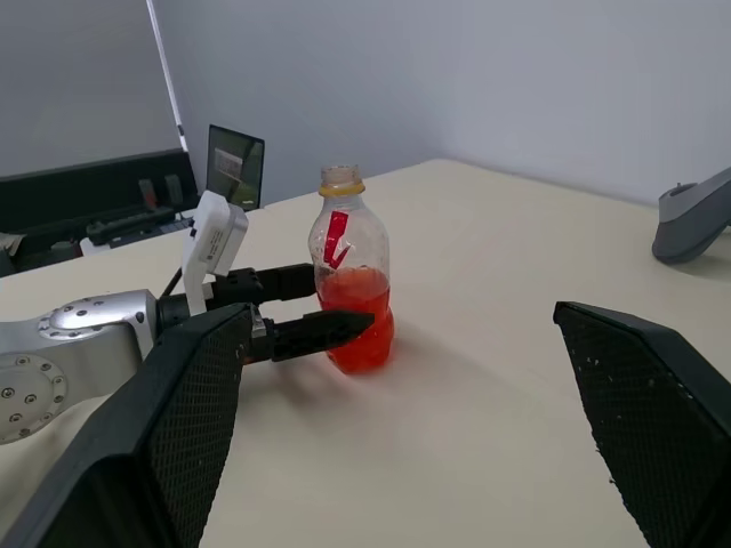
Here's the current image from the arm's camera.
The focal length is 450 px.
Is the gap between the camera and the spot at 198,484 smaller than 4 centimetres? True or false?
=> false
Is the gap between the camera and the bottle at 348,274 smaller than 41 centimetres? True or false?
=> true
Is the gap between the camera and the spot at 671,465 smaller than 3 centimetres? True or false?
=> false
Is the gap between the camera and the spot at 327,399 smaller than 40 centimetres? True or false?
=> true
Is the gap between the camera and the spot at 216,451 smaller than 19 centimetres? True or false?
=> true
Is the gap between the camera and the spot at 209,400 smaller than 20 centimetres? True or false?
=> true
